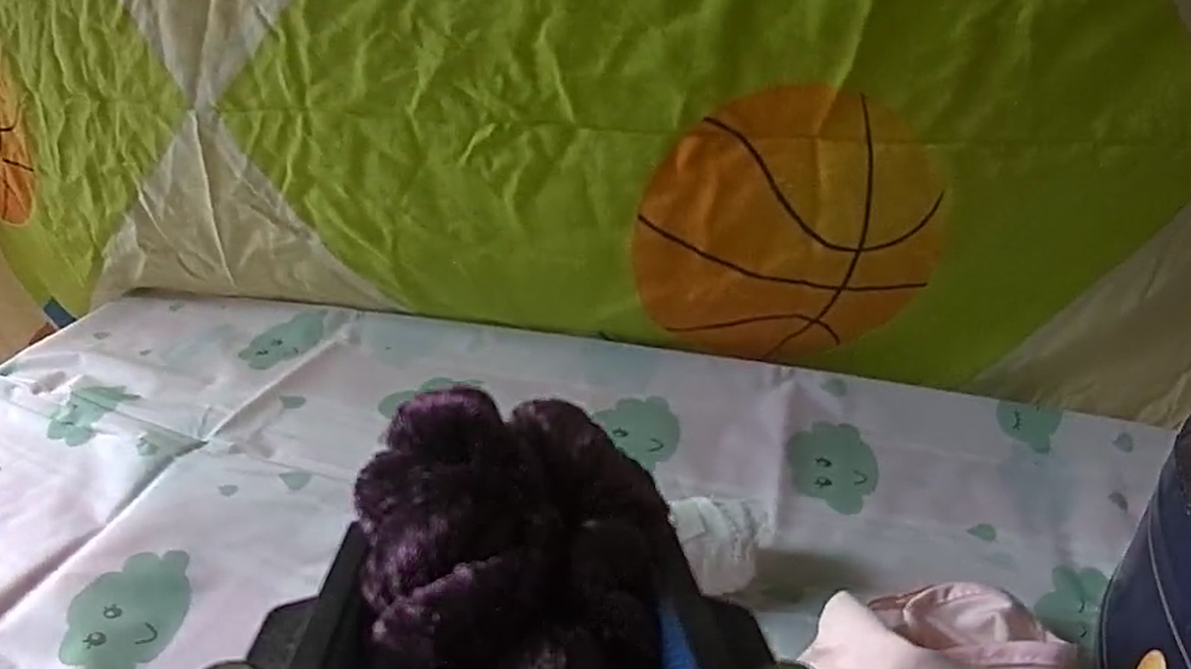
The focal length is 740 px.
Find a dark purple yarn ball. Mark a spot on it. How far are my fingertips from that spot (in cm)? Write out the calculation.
Where the fingertips would meet: pixel (507, 548), depth: about 13.1 cm
Dark purple yarn ball: pixel (519, 536), depth: about 9.8 cm
Ahead = object depth - fingertip depth = 9.8 - 13.1 = -3.3 cm
Right of the fingertips: about 0.2 cm
Down from the fingertips: about -1.0 cm
Distance = sqrt(ahead^2 + right^2 + down^2) = sqrt((-3.3)^2 + 0.2^2 + (-1.0)^2) = 3.5 cm
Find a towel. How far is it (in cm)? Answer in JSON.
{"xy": [982, 645], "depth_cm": 17.1}
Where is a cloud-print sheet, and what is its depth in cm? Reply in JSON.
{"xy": [92, 525], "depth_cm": 26.5}
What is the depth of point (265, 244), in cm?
41.6
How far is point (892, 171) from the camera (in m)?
0.282
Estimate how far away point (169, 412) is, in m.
0.344
